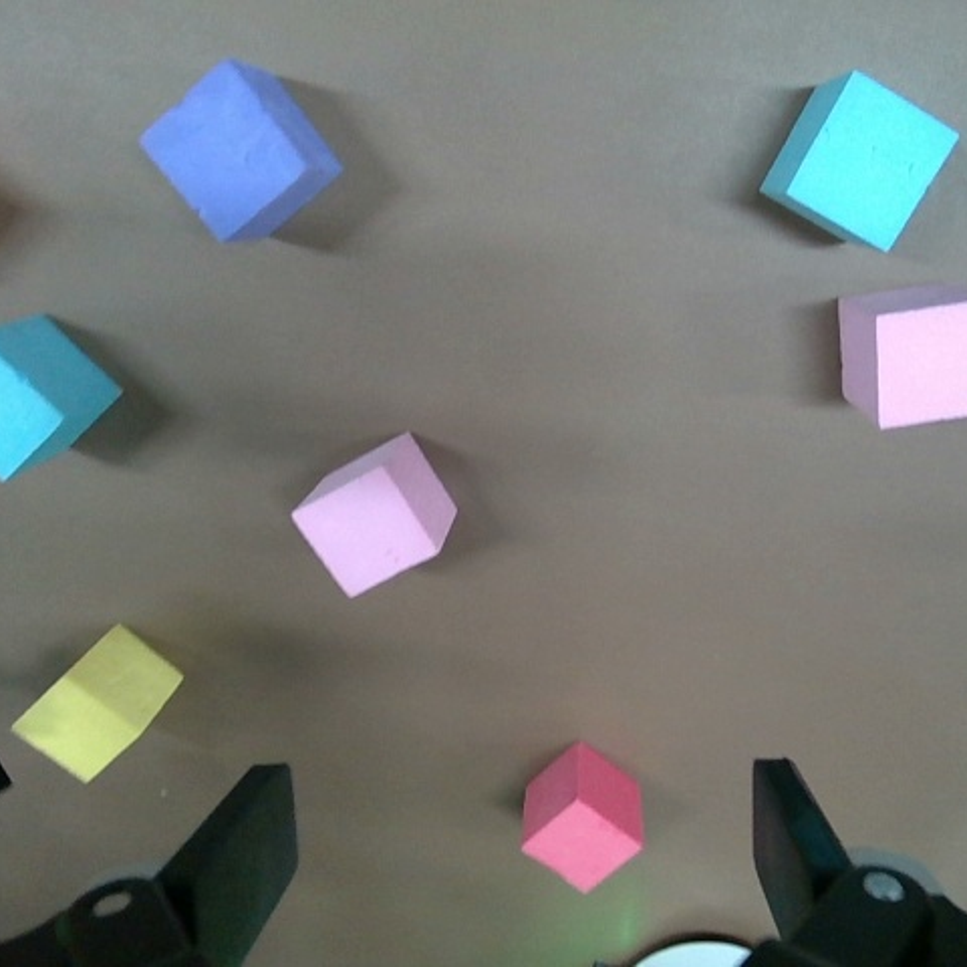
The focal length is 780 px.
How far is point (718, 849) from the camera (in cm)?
59.1
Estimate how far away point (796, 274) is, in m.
0.436
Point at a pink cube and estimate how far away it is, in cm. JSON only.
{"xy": [919, 347], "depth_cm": 38.8}
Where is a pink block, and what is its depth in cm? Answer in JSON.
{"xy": [377, 518], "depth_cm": 43.3}
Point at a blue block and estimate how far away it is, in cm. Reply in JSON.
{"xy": [238, 150], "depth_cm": 36.8}
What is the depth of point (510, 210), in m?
0.428
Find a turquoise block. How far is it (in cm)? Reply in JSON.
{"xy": [15, 393], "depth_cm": 41.1}
